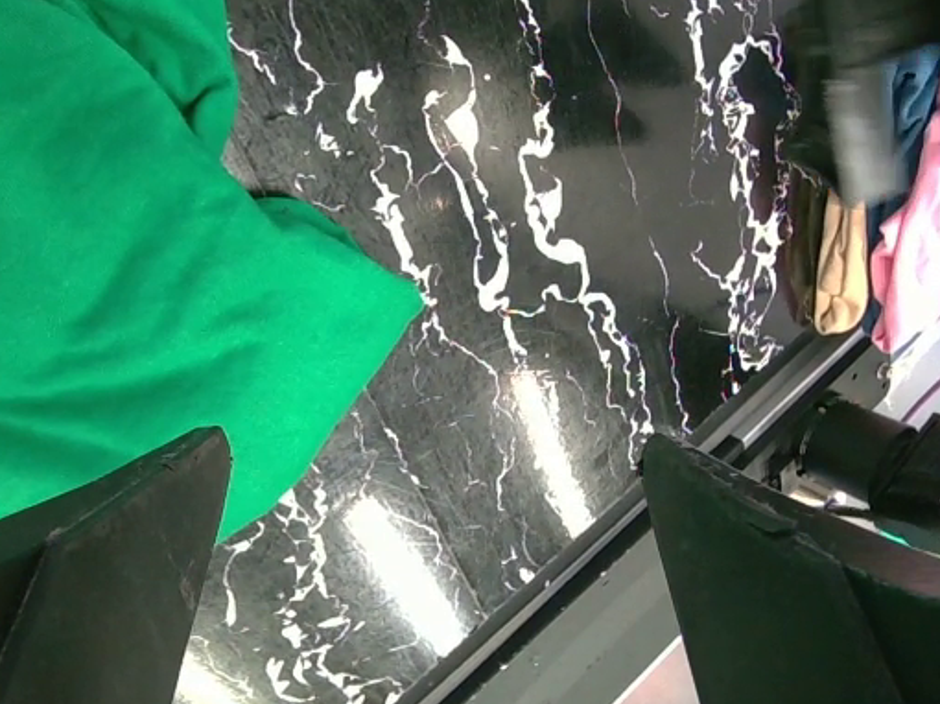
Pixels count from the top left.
The Euclidean distance from the gripper fingertips to the green shirt at pixel x=39, y=216 is 12.8 cm.
